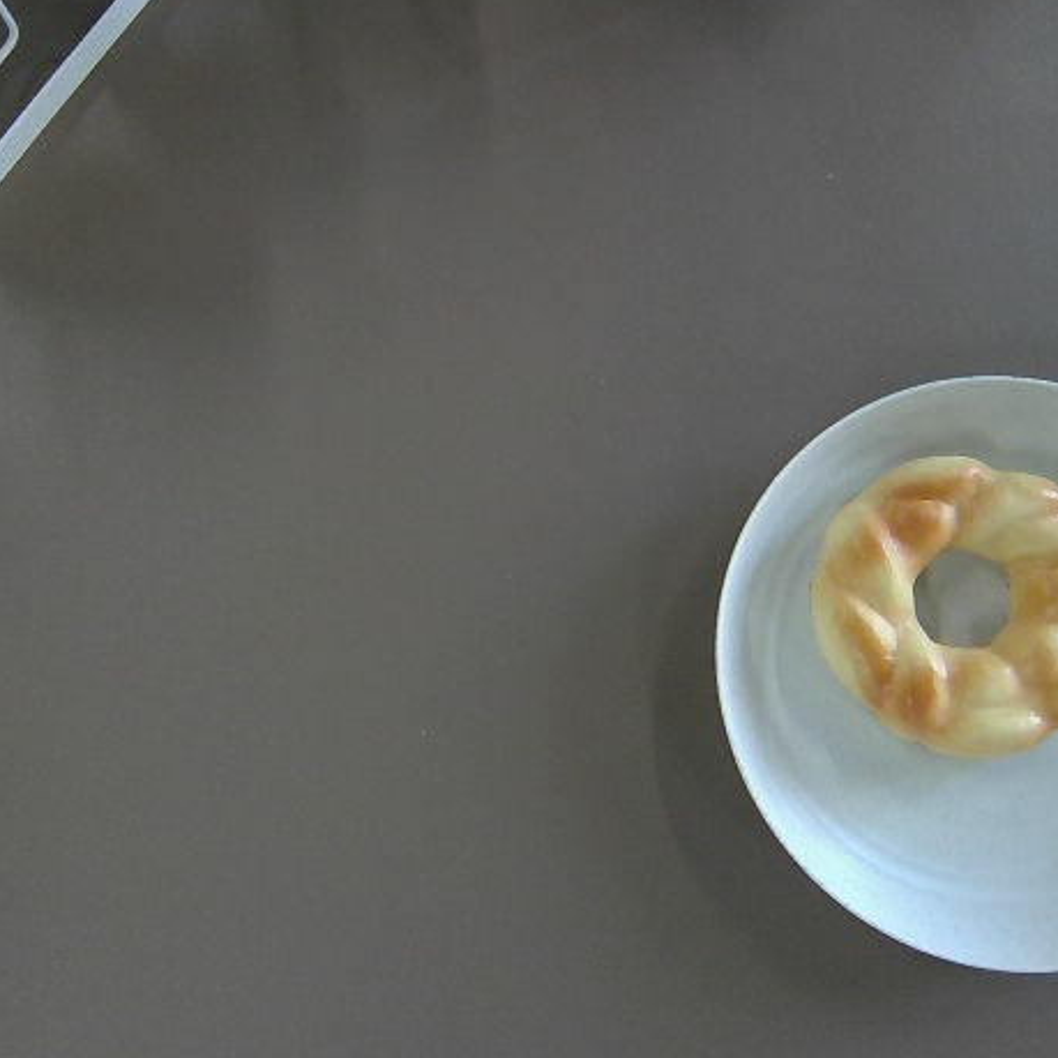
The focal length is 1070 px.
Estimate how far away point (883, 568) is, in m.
0.36
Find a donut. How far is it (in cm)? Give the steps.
Pixel: (969, 701)
Endpoints: (878, 480), (1052, 730)
Size in pixels = sqrt((1052 - 878)^2 + (730 - 480)^2) = 305 px
True size ≈ 10.0 cm
Depth = focal length * true size / size in pixels = 1070 * 10.0 / 305 = 35.1 cm
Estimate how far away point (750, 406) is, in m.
0.40
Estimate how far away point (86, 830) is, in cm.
38.4
